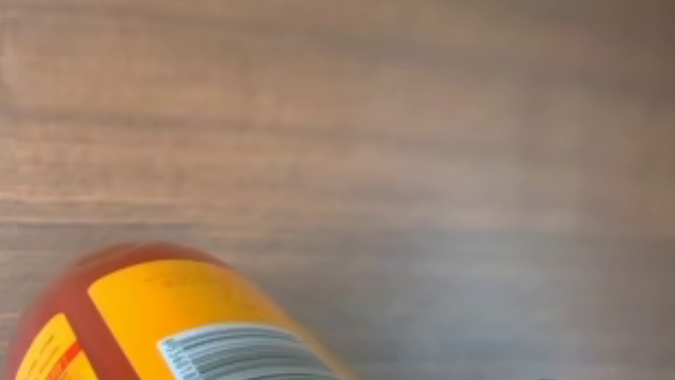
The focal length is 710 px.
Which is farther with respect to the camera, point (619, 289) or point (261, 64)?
point (619, 289)

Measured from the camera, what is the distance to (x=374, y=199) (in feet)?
1.422

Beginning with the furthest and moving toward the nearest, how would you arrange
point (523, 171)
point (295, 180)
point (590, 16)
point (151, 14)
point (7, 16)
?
point (590, 16), point (523, 171), point (295, 180), point (151, 14), point (7, 16)

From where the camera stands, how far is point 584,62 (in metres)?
0.513

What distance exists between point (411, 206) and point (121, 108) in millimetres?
184

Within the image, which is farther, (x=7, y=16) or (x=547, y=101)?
(x=547, y=101)

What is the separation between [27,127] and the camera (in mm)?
353

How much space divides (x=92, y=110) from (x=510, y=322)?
29.1 cm

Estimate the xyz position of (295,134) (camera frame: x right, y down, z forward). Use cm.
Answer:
(-2.5, -3.3, 41.5)

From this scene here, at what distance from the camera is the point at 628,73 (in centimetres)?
53.0

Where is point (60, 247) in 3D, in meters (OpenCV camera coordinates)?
(-0.142, 0.030, 0.355)

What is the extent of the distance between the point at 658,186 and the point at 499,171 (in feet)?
0.470

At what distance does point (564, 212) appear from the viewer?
49.6 centimetres

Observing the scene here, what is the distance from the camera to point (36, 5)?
358mm

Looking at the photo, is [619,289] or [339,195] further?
[619,289]

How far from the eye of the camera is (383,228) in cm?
43.5

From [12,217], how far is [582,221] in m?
0.367

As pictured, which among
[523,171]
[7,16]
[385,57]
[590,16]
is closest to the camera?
[7,16]

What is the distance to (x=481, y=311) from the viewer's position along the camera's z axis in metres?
0.461

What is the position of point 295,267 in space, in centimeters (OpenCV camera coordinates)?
(-2.4, 4.4, 40.9)

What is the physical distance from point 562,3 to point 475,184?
0.503ft

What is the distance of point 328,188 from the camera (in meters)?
0.421

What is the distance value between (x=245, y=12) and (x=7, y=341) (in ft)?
0.719
